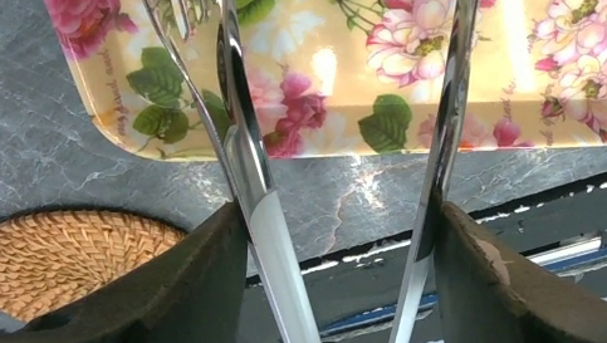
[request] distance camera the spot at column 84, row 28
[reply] 15.4 centimeters
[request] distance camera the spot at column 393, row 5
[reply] 16.1 centimeters
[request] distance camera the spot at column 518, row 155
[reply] 22.2 centimeters
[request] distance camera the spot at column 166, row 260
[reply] 10.5 centimeters
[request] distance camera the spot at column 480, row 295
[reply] 8.9 centimeters
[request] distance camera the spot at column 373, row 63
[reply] 17.8 centimeters
